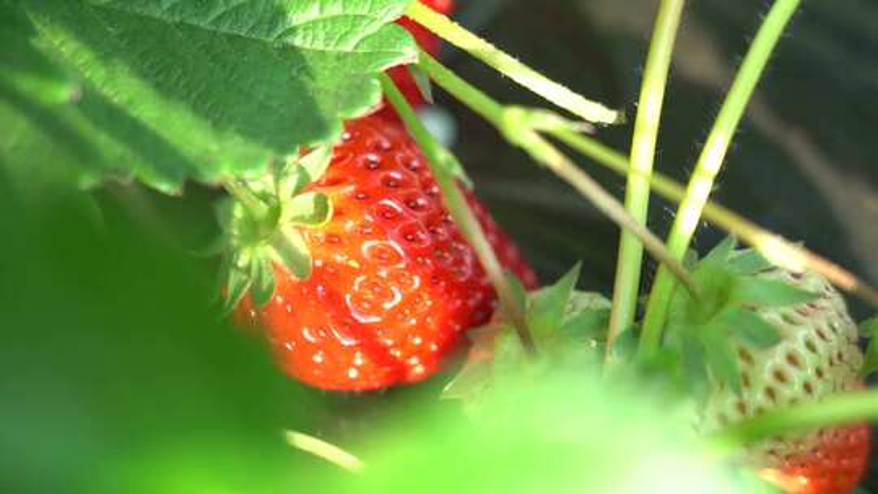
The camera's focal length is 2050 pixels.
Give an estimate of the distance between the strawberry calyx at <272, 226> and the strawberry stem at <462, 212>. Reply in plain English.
approx 0.052 m
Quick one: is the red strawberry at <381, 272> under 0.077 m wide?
Yes.
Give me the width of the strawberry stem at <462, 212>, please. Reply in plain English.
Somewhere near 0.002 m.
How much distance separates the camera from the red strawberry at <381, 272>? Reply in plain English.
The depth is 0.265 m.
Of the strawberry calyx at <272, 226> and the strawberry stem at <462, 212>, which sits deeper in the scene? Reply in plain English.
The strawberry calyx is deeper.
